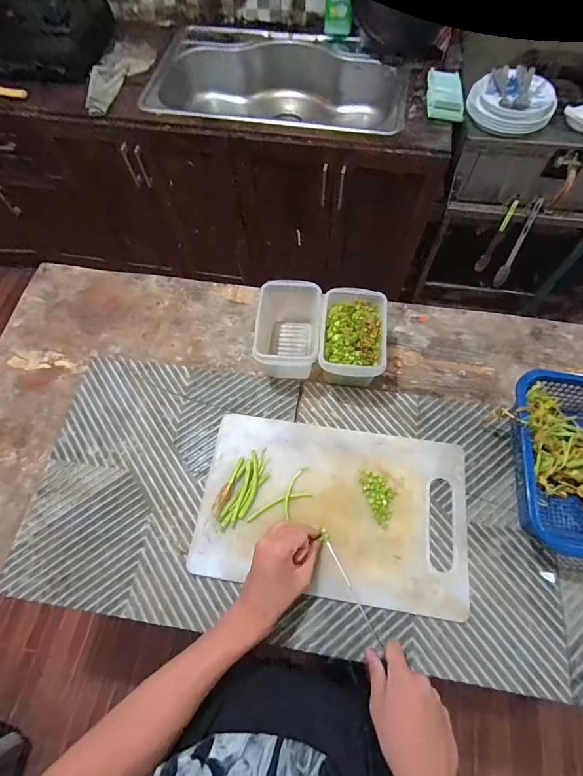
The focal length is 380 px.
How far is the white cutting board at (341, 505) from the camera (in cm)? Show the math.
Endpoints: (203, 489), (467, 537)
Actual span: about 40.9 cm
Span in the image = sqrt((467 - 203)^2 + (537 - 489)^2) = 268 px
Depth = focal length * actual span / span in the image = 380 * 40.9 / 268 = 58.0 cm
